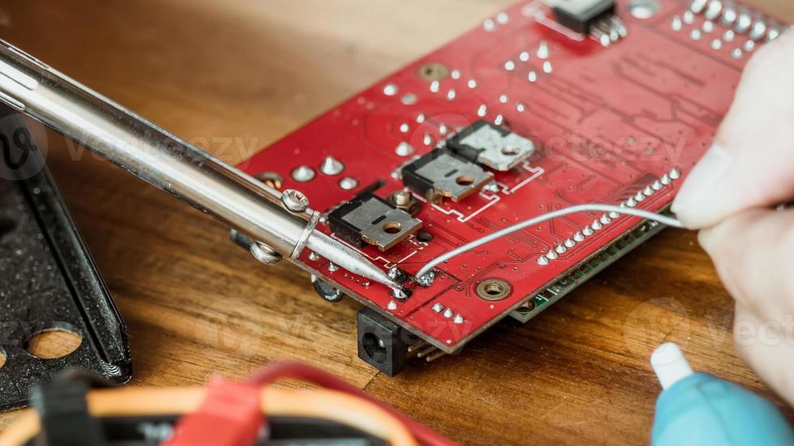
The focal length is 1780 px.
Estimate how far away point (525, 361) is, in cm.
34.2
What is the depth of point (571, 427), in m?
0.328
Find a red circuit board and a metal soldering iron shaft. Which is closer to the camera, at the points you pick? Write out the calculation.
Red circuit board: pixel (545, 105), depth ≈ 38.7 cm
Metal soldering iron shaft: pixel (145, 150), depth ≈ 33.9 cm
Comparison: 33.9 < 38.7
Closer: metal soldering iron shaft
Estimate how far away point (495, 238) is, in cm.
34.7
